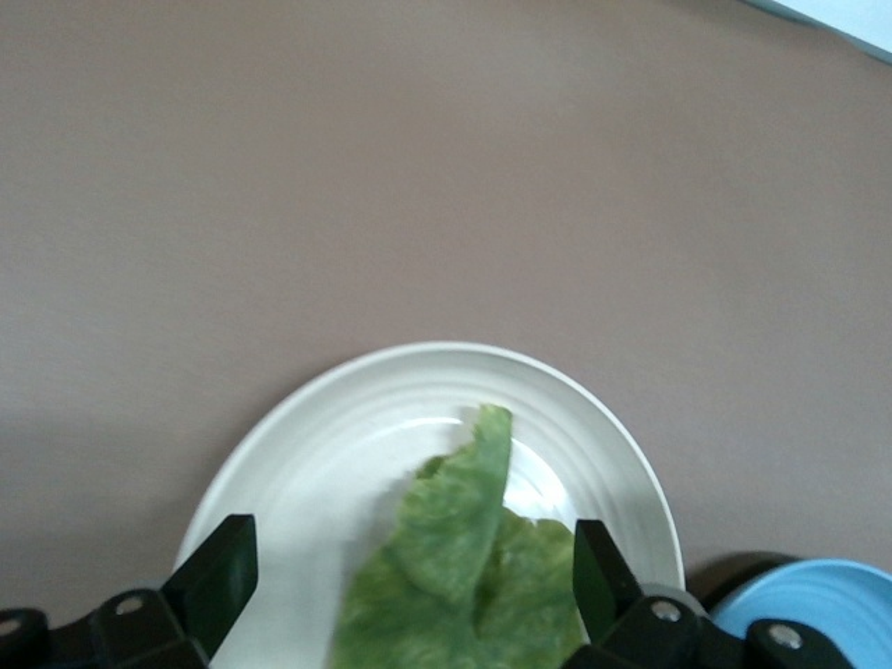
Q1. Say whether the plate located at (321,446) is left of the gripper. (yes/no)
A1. yes

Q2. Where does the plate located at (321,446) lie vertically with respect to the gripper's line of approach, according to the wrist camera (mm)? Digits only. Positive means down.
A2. -18

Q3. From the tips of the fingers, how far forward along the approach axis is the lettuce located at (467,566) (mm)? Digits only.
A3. 31

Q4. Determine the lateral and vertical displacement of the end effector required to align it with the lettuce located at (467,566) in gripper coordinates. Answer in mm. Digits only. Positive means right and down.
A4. (17, 23)

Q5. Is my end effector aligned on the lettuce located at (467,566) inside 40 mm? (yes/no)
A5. yes

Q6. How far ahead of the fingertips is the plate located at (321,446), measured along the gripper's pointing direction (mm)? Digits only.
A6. 42

